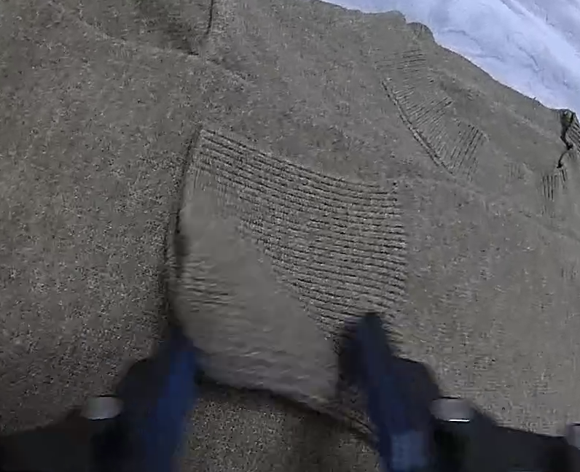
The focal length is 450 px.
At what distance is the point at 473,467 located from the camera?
64 mm

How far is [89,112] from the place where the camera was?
0.122 m

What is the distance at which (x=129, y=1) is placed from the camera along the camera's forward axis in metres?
0.136

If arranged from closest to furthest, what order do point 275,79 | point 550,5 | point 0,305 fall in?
1. point 0,305
2. point 275,79
3. point 550,5

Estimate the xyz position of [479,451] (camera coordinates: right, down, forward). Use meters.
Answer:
(0.033, 0.038, 0.068)

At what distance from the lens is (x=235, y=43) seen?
0.488 ft

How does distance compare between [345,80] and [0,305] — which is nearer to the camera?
[0,305]

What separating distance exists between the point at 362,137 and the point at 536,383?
130mm

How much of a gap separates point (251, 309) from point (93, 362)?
1.79 inches

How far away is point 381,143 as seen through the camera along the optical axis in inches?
6.72

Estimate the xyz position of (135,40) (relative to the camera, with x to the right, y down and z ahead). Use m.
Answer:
(-0.052, -0.065, 0.135)

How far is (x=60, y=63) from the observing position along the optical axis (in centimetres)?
12.1

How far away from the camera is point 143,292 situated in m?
0.115

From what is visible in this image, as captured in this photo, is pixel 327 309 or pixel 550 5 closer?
pixel 327 309

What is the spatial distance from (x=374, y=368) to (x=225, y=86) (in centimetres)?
9.9

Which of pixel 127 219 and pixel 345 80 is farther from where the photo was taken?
pixel 345 80

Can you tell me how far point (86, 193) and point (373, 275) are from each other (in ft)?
0.305

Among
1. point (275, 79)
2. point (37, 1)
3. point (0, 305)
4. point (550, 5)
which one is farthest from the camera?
point (550, 5)

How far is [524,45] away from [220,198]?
23.7cm

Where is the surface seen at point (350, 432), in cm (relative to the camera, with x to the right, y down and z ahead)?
(1.8, 5.9, 12.6)

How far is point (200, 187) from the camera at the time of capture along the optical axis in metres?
0.131

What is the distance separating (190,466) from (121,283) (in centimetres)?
5.2

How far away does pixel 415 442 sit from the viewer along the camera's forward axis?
0.250 ft
